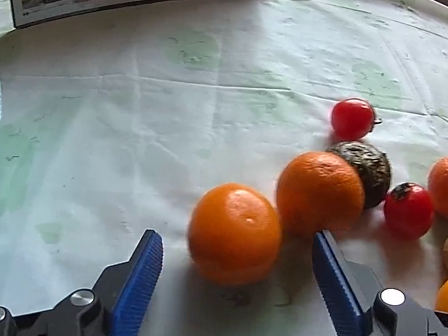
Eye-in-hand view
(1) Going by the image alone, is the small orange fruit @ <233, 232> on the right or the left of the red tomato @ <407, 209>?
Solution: Left.
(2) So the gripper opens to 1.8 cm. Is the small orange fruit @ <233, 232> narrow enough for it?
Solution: No.
